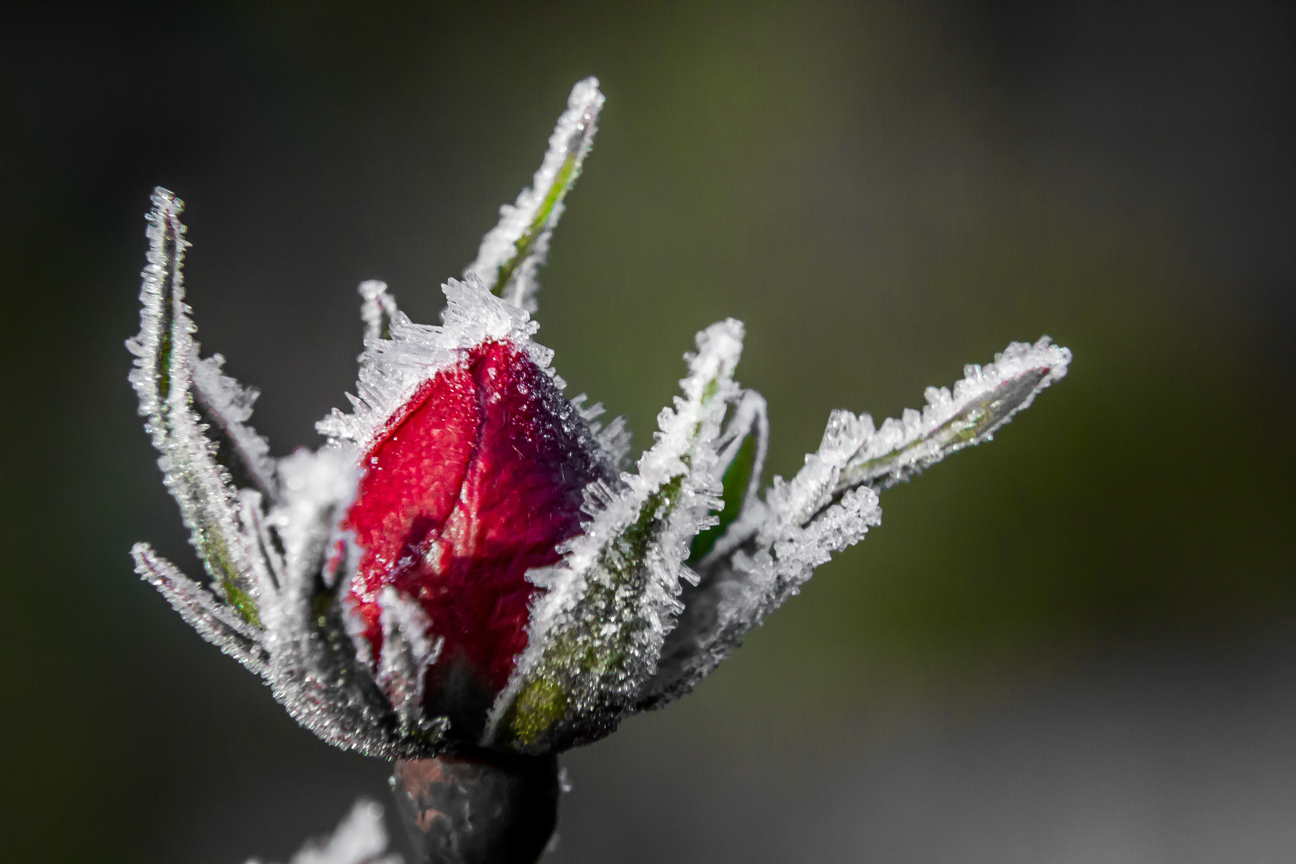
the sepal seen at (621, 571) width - 0.6 centimeters
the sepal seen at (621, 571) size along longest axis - 2.3 centimeters
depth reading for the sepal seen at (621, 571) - 6.5 centimeters
